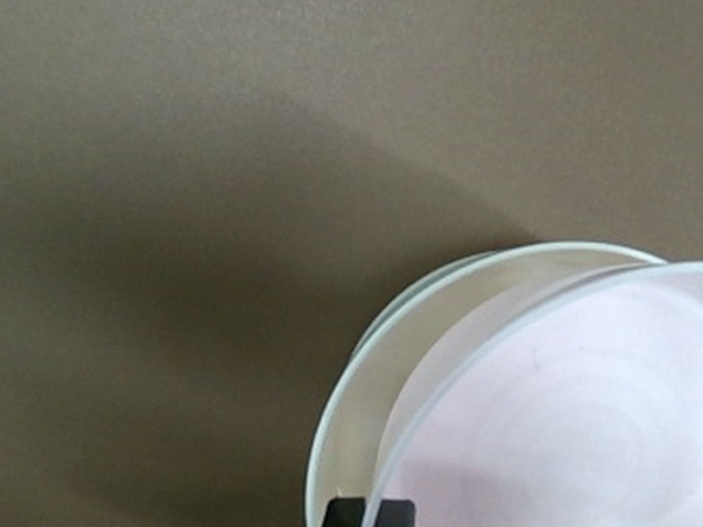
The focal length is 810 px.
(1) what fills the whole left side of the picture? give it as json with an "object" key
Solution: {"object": "plain brown surface"}
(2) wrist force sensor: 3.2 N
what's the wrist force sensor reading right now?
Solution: the wrist force sensor reads 3.2 N.
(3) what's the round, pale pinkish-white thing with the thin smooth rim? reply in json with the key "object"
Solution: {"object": "bowl"}
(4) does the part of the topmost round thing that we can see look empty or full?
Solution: looks empty
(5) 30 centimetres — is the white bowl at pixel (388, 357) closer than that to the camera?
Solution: Yep.
